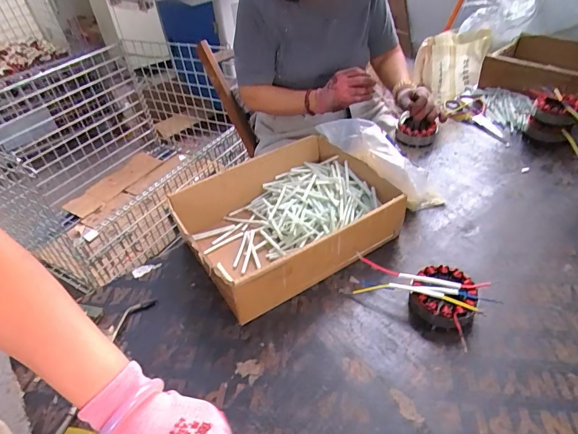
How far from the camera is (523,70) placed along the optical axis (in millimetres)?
888

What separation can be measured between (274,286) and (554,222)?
0.492 m

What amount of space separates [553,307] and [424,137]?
1.403 ft

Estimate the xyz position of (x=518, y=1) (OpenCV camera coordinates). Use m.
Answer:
(0.745, -0.700, 1.254)

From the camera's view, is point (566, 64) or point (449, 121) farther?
point (566, 64)

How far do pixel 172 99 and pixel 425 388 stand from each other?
5.123 ft

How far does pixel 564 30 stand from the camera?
1.190 m

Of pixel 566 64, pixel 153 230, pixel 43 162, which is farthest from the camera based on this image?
pixel 43 162

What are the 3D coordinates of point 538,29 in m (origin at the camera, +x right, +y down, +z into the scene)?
(0.747, -0.563, 1.158)

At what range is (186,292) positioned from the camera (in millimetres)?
600

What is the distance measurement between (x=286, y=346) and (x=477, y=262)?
0.330 meters

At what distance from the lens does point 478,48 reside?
1109mm

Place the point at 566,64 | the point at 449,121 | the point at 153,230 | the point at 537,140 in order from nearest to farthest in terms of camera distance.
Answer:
the point at 537,140, the point at 449,121, the point at 566,64, the point at 153,230

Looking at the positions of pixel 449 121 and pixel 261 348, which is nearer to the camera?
pixel 261 348

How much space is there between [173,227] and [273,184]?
672mm

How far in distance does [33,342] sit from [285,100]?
829mm

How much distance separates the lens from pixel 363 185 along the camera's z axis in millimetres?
673

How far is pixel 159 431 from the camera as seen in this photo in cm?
31.0

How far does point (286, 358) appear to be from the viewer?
50.8cm

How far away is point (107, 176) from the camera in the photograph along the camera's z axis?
1688 mm

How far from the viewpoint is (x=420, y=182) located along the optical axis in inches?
26.74

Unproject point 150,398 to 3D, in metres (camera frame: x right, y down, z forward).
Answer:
(-0.120, 0.158, 0.335)

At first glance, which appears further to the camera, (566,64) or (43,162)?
(43,162)
